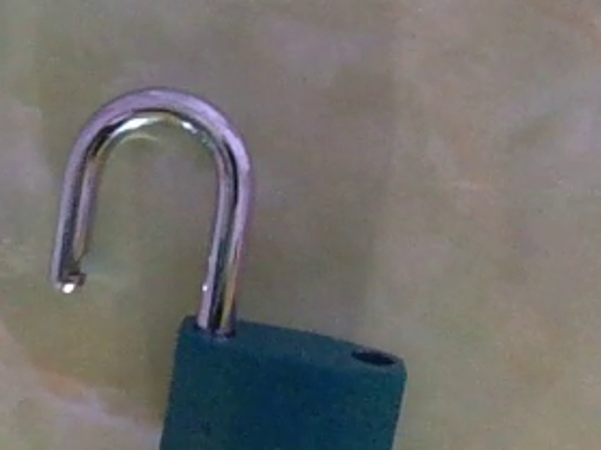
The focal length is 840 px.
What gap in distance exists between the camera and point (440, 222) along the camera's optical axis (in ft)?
0.313

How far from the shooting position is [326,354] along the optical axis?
0.091 meters

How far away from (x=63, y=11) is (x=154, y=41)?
1.0 centimetres

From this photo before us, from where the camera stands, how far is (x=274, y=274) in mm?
96

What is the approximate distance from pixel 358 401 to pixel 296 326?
13 mm

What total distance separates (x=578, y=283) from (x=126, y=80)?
2.20 inches

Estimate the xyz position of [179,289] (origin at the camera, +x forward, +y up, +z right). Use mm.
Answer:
(95, -7, -14)

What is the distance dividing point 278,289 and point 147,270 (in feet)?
0.049

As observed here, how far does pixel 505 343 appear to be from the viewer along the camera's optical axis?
9.8 centimetres

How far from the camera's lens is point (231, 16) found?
0.297 ft

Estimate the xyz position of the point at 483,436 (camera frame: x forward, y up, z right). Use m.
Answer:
(0.100, -0.025, 0.021)

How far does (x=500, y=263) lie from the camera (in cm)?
9.7

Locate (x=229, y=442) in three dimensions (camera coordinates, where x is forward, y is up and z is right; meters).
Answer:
(0.088, -0.023, -0.008)

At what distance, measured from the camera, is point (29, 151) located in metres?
0.092

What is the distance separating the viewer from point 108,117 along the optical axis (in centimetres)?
9.1

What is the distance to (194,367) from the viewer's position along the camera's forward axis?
0.088 meters
